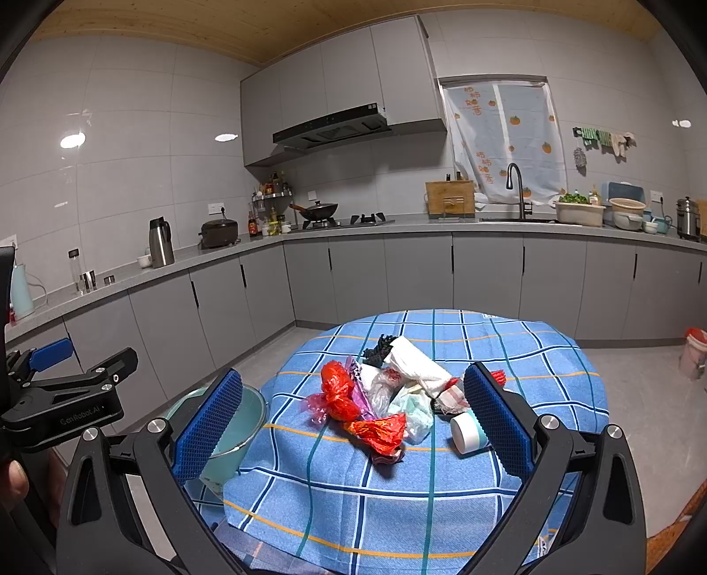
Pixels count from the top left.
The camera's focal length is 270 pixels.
the surface at (377, 383) range from camera (centimetres) = 41.6
measured distance the surface at (505, 425) to the surface at (407, 189) (centimetres) = 219.5
the surface at (407, 189)/the surface at (505, 425) closer to camera = surface at (505, 425)
closer to viewer the surface at (321, 177) vs the surface at (140, 322) = surface at (140, 322)
the surface at (309, 496)-the surface at (205, 93) closer to camera = surface at (309, 496)
dist the surface at (205, 93) to the surface at (321, 177) (centimetres) = 140.3
